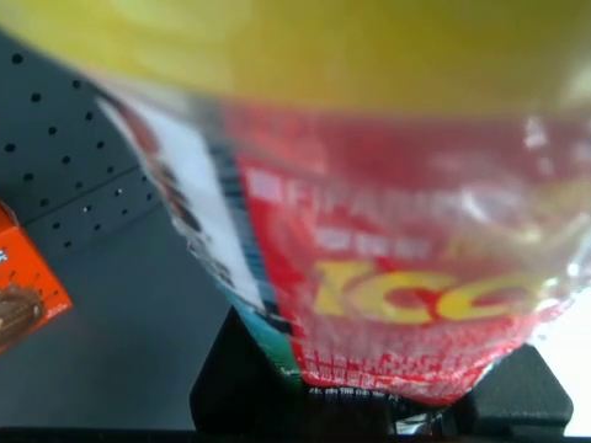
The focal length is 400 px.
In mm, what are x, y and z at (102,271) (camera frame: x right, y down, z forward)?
(-153, 40, 330)

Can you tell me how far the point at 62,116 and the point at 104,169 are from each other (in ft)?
0.175

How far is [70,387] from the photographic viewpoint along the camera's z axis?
277 millimetres

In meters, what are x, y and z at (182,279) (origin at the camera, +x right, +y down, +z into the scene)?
(-0.093, 0.049, 0.340)

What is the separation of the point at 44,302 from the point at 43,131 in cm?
11.5

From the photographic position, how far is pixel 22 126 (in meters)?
0.246

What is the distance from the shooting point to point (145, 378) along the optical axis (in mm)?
288

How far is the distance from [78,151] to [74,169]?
13 mm

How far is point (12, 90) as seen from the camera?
23.2cm

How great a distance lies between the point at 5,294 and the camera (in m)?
0.255

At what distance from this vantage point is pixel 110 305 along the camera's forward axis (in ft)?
1.033

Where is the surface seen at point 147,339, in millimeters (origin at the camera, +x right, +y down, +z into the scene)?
(-110, 88, 305)

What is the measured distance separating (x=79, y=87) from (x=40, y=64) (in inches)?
1.10

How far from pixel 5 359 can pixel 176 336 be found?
10.9 centimetres

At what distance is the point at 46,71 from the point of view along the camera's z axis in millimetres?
240

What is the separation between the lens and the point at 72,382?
27.8cm

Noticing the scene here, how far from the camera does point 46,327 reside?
296 mm

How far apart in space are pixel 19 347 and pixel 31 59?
18.9cm
